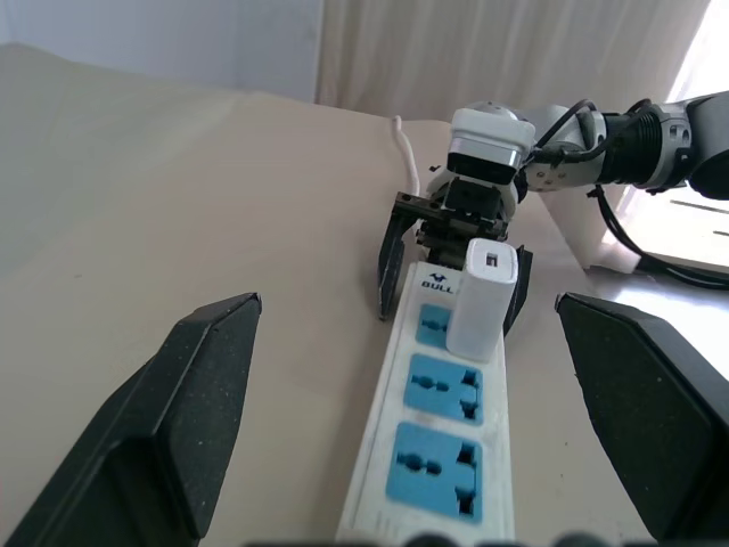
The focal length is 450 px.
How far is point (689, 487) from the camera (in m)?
0.062
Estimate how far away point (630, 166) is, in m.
0.333
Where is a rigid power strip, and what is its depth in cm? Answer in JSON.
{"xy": [431, 473], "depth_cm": 16.2}
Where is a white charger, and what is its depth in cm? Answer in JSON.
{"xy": [490, 274], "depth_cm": 19.2}
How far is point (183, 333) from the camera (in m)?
0.074
